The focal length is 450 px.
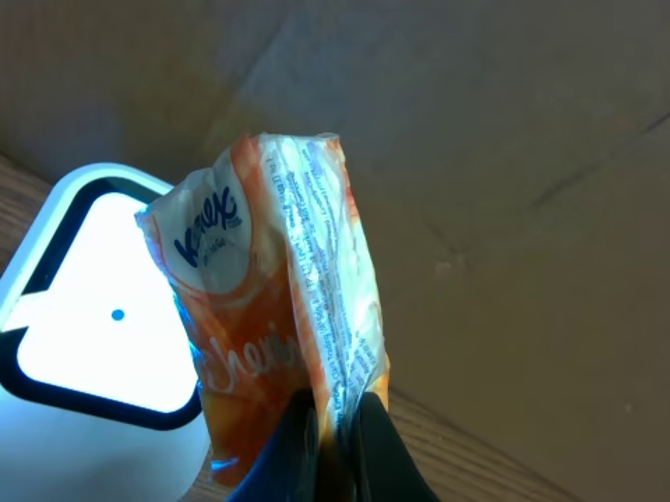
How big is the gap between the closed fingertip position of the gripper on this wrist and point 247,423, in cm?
2.1

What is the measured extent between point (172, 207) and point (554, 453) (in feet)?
1.323

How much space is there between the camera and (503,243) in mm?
242

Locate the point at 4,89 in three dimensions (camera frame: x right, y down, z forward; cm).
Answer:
(-16.6, -8.1, 22.7)

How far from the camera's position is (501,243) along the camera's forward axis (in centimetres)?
24.3

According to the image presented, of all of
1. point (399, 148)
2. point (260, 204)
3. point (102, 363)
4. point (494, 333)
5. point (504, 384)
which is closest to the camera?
point (260, 204)

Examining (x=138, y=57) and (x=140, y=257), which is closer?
(x=140, y=257)

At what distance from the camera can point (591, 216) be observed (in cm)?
22.3

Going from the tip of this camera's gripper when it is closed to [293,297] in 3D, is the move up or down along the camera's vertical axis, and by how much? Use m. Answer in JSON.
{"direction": "up", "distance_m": 0.026}

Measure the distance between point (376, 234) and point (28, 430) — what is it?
17.5 centimetres

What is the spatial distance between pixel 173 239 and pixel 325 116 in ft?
0.421

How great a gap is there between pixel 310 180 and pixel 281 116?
13.5 cm

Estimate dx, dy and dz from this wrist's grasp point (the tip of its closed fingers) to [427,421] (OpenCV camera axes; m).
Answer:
(0.068, 0.094, 0.243)

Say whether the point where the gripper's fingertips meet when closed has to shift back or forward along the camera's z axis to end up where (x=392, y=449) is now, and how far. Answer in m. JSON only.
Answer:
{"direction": "back", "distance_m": 0.028}

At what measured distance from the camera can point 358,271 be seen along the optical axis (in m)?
0.095

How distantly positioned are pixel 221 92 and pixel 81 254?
97 mm

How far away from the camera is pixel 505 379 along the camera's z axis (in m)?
0.323

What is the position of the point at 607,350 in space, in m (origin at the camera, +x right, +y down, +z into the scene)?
(0.175, 0.064, 0.285)

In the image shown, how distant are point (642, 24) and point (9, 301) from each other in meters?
0.244

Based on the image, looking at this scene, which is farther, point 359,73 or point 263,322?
point 359,73

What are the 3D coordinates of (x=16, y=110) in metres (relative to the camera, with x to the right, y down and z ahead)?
(-0.165, -0.073, 0.234)

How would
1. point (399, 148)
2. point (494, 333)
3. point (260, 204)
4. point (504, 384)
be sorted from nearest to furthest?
point (260, 204), point (399, 148), point (494, 333), point (504, 384)

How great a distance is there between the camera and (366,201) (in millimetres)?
238

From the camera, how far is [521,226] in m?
0.234

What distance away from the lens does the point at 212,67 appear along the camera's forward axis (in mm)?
204

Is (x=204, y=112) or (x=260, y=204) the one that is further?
(x=204, y=112)

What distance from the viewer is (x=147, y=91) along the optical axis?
216mm
